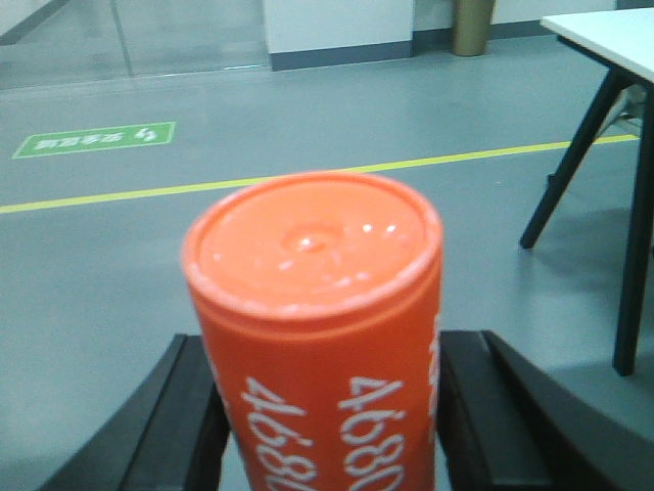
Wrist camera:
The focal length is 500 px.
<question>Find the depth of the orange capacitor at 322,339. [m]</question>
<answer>Around 0.07 meters</answer>
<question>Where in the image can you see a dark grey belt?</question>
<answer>No dark grey belt in view, so I can't say.</answer>
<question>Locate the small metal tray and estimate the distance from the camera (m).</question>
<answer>I can't find the small metal tray in this picture.</answer>
